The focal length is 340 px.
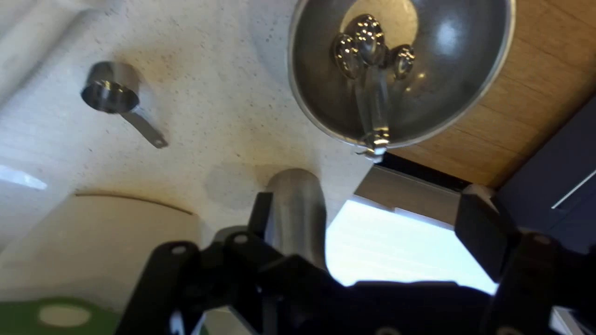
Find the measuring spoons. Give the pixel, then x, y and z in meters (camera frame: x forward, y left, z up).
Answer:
(375, 99), at (0.341, -0.075, 0.069)

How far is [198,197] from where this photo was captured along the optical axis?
0.487 metres

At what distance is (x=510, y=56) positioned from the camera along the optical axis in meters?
1.322

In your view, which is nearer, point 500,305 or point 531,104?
point 500,305

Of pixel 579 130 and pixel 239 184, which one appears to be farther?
pixel 579 130

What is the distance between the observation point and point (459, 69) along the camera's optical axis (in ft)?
1.127

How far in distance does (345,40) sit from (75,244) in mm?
379

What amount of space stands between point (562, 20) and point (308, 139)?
1338 millimetres

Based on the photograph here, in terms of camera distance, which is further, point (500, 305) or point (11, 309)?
point (11, 309)

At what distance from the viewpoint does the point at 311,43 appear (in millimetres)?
347

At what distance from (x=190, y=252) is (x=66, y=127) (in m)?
0.401

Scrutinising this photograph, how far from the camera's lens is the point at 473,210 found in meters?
0.146

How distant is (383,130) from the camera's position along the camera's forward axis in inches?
13.35

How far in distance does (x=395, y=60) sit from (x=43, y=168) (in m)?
0.460

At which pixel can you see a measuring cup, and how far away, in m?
(114,88), 0.343 m

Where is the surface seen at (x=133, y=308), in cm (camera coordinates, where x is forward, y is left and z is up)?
(8.4, 4.1, -3.4)

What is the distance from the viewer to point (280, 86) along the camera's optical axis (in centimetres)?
39.1

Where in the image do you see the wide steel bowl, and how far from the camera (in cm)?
(449, 83), 35.2 cm

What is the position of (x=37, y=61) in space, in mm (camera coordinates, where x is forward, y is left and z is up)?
(339, 261, 106)

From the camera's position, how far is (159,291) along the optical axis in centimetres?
8.9
